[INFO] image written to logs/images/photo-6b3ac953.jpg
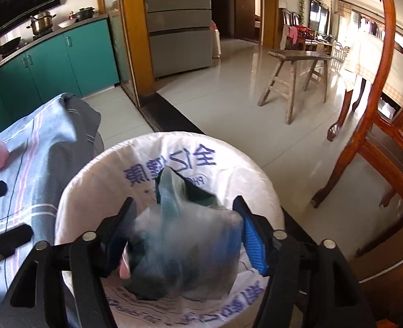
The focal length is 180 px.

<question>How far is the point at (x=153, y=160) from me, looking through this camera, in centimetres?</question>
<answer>30.1 cm</answer>
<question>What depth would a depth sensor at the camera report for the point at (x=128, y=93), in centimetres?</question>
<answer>144.7 cm</answer>
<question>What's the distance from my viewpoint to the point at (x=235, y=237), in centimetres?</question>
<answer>8.9 cm</answer>
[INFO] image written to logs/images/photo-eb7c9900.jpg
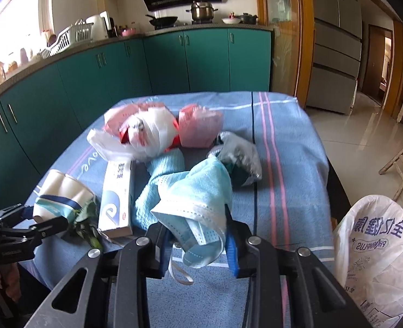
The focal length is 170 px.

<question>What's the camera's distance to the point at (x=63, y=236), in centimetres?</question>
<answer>15.6 cm</answer>
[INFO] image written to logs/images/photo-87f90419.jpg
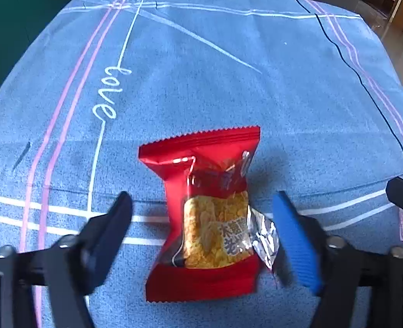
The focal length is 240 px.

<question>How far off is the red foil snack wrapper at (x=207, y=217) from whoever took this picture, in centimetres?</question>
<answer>10.8 cm</answer>
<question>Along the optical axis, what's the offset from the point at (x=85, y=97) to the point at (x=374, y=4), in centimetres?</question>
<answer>271.5 cm</answer>
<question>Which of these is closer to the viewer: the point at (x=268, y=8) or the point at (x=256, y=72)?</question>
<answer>The point at (x=256, y=72)</answer>
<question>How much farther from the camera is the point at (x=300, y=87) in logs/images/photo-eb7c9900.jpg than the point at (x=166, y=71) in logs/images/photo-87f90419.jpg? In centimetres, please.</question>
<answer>86.8 cm</answer>
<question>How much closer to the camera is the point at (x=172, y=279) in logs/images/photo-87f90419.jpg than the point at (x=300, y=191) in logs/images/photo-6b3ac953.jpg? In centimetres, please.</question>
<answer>66.9 cm</answer>
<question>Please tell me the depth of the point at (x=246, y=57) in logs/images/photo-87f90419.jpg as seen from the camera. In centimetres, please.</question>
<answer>23.0 cm</answer>
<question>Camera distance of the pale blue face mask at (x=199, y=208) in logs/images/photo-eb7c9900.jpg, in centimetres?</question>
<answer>9.3 cm</answer>
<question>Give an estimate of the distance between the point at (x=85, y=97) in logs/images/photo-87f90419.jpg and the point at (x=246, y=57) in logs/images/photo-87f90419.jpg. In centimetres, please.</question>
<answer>16.7 cm</answer>
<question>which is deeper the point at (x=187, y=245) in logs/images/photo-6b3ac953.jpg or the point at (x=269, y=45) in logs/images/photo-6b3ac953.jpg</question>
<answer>The point at (x=269, y=45) in logs/images/photo-6b3ac953.jpg</answer>
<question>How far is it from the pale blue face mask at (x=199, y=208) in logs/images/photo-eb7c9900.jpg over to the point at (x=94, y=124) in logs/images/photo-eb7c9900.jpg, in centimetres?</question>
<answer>44.5 cm</answer>
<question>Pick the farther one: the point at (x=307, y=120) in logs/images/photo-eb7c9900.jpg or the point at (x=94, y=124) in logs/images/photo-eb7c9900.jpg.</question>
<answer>The point at (x=94, y=124) in logs/images/photo-eb7c9900.jpg</answer>
